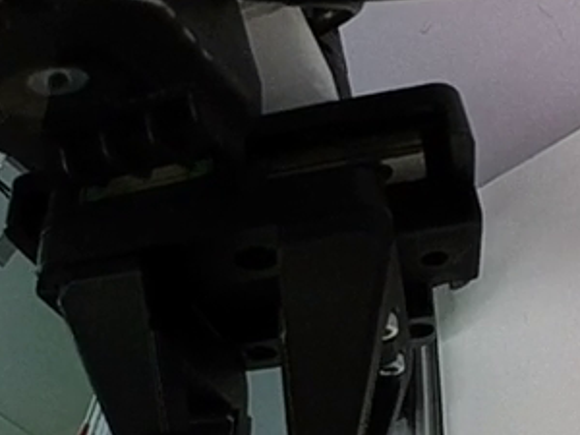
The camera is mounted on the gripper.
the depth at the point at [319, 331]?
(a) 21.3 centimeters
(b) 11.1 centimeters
(b) 11.1 centimeters
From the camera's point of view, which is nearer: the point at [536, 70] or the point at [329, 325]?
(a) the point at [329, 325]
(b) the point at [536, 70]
(a) the point at [329, 325]
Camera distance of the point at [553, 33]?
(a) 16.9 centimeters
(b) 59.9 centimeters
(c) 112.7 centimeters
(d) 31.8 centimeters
(b) 59.9 centimeters
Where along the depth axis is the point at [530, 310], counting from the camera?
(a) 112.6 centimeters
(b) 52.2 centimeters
(b) 52.2 centimeters
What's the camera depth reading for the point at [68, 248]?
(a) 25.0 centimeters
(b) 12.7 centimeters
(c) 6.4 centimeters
(b) 12.7 centimeters
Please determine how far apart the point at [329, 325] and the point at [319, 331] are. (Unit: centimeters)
0.2 centimeters
